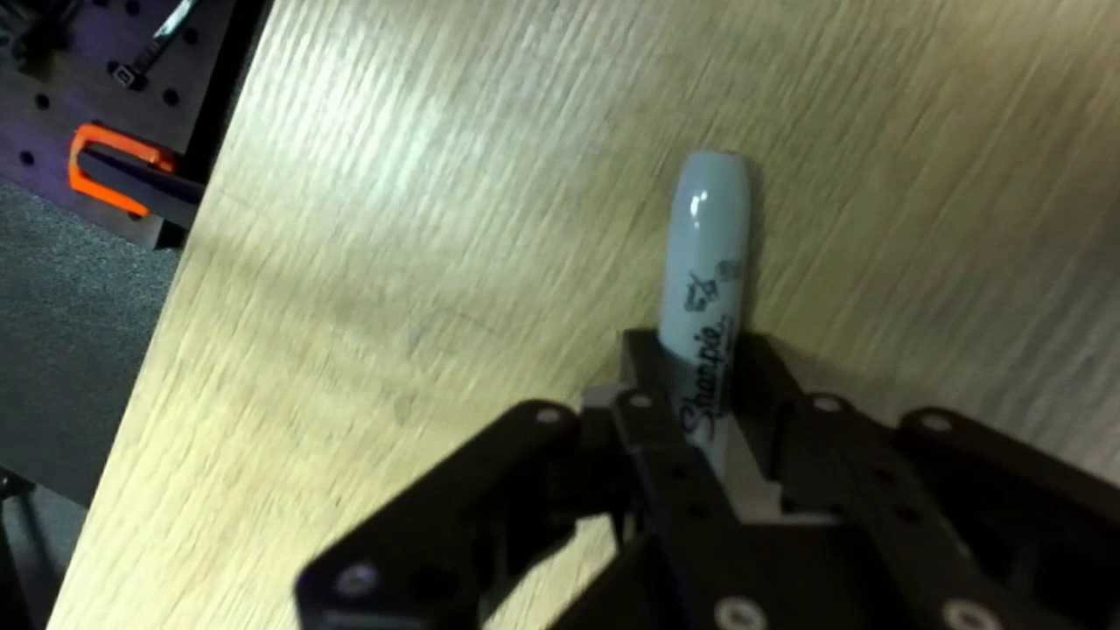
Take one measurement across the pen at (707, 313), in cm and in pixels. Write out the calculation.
Real size ≈ 2.0 cm
Edges: (660, 308), (741, 317)
Size in the image = sqrt((741 - 660)^2 + (317 - 308)^2) = 81 px
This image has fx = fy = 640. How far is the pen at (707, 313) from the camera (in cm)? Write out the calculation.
Depth = focal length * real size / size in the image = 640 * 2.0 / 81 = 15.8 cm
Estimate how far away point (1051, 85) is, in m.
0.154
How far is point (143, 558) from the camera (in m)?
0.209
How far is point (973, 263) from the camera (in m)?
0.163
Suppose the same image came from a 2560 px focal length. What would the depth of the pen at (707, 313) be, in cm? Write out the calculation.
Depth = focal length * real size / size in the image = 2560 * 2.0 / 81 = 63.2 cm
